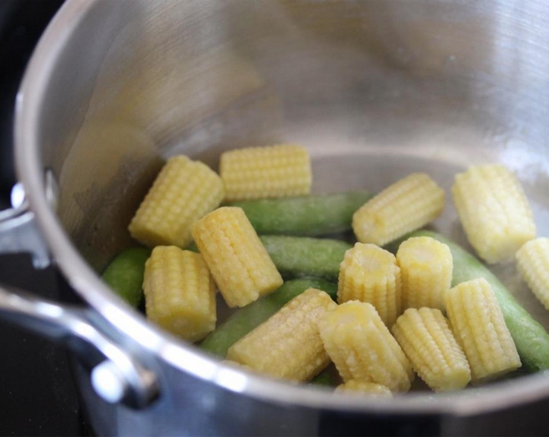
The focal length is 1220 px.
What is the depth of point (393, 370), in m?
0.396
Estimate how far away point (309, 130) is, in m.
0.519
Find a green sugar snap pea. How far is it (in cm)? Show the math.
Location: (303, 213)
Endpoints: (231, 205), (371, 197)
Span in the image = √((371 - 231)² + (205 - 197)²) = 140 px
Real span ≈ 5.4 cm
Depth = focal length × real span / span in the image = 1220 × 5.4 / 140 = 47.1 cm
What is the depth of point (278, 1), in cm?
47.4
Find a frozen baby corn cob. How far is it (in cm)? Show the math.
Location: (288, 340)
Endpoints: (251, 368), (334, 302)
Span in the image = √((334 - 251)² + (368 - 302)²) = 106 px
Real span ≈ 3.5 cm
Depth = focal length × real span / span in the image = 1220 × 3.5 / 106 = 40.3 cm
